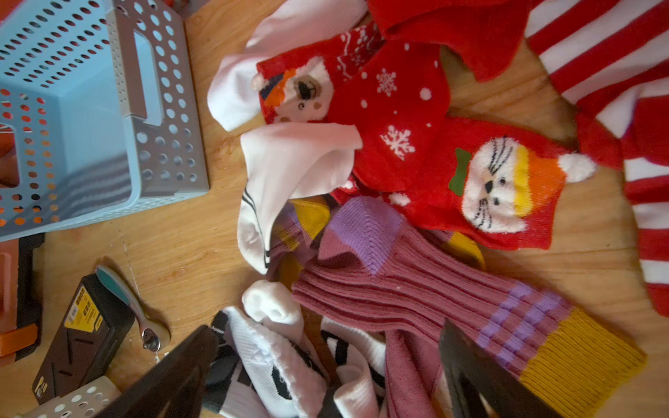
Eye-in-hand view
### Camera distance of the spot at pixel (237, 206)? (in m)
0.254

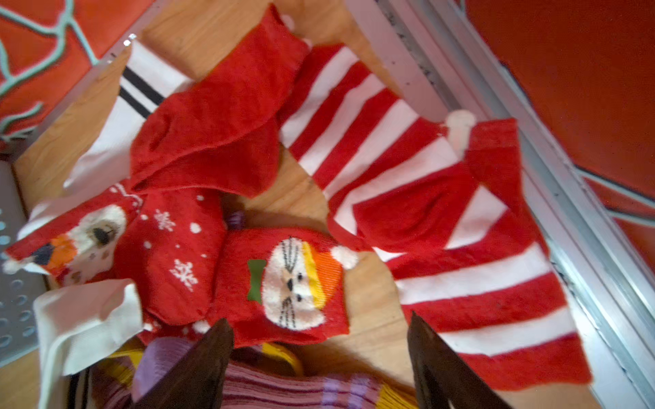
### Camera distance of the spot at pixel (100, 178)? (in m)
0.209

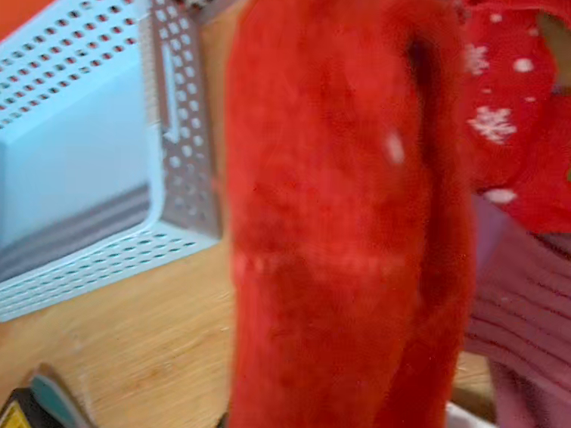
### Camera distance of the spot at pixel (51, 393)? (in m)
0.435

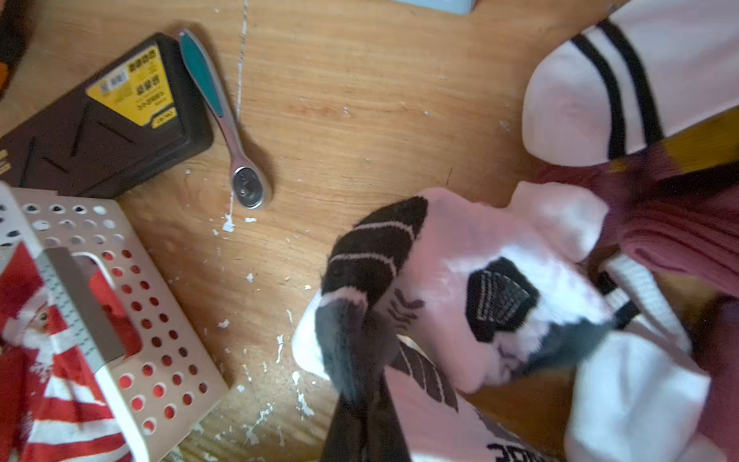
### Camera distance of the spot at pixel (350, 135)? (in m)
0.233

